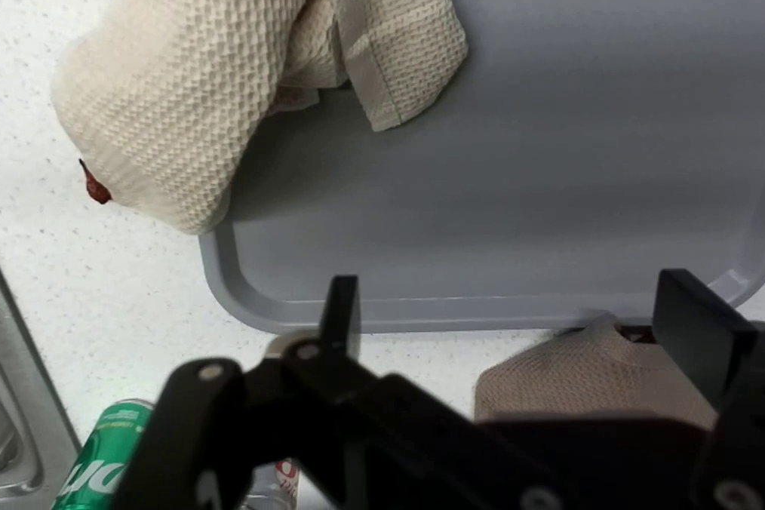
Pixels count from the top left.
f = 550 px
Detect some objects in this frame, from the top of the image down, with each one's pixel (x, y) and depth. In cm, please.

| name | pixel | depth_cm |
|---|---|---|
| dried red chili pepper | [100, 194] | 35.3 |
| beige waffle towel | [594, 368] | 38.8 |
| green soda can | [95, 476] | 39.0 |

